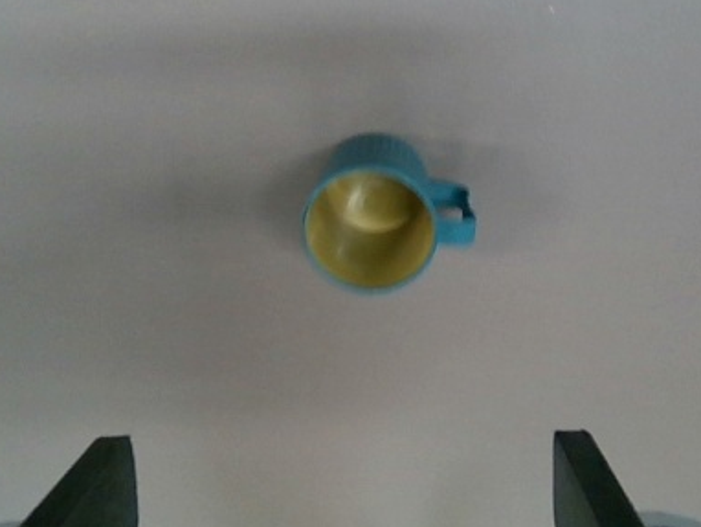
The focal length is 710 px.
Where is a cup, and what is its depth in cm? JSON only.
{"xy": [377, 219], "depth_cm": 51.9}
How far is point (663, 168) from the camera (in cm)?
50.2
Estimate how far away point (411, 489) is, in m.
0.598
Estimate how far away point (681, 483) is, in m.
0.586
